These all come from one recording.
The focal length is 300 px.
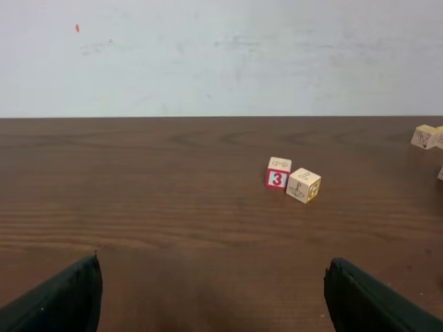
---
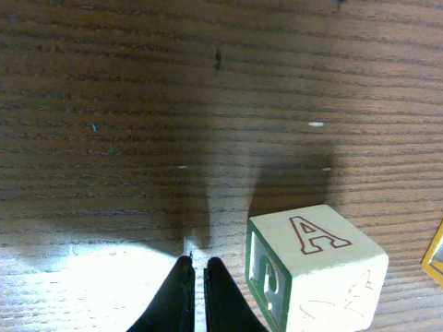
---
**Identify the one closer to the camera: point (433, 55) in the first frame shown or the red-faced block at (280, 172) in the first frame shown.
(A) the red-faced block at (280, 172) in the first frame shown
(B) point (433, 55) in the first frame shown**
(A) the red-faced block at (280, 172) in the first frame shown

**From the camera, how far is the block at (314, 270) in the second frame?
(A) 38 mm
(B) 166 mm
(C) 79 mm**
(C) 79 mm

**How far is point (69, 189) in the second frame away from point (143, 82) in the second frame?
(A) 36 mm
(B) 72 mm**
(A) 36 mm

